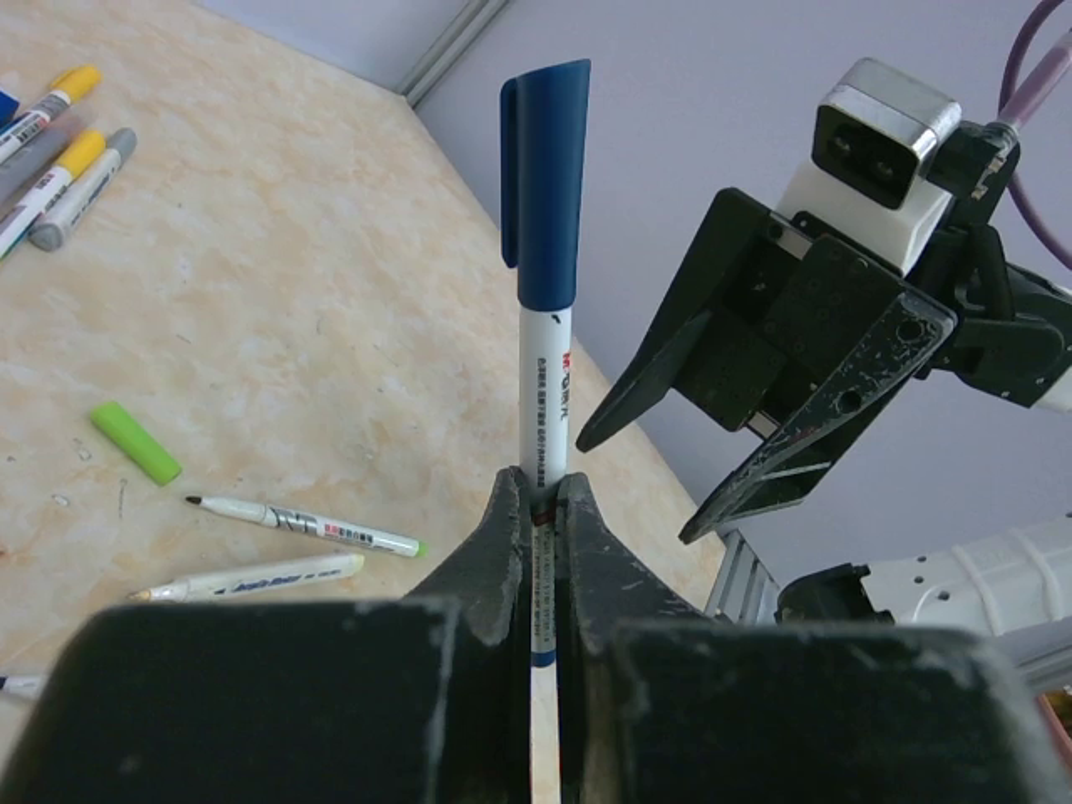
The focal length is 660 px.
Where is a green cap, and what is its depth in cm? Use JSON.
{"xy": [109, 417], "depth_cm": 27.5}
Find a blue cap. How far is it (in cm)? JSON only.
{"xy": [545, 101], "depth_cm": 9.7}
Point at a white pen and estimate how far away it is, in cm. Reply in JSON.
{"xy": [252, 511], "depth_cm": 30.4}
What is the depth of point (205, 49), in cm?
53.3
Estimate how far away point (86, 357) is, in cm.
29.3
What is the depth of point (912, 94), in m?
0.223
